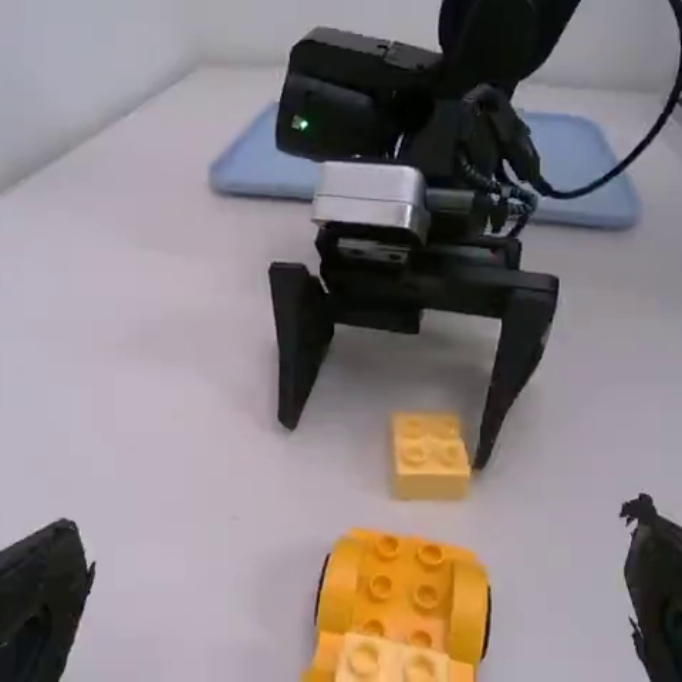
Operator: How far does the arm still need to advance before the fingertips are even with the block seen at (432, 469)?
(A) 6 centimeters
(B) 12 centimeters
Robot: B
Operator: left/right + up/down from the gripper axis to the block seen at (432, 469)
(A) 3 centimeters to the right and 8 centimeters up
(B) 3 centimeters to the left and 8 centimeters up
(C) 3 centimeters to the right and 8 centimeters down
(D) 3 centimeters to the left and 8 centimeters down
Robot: C
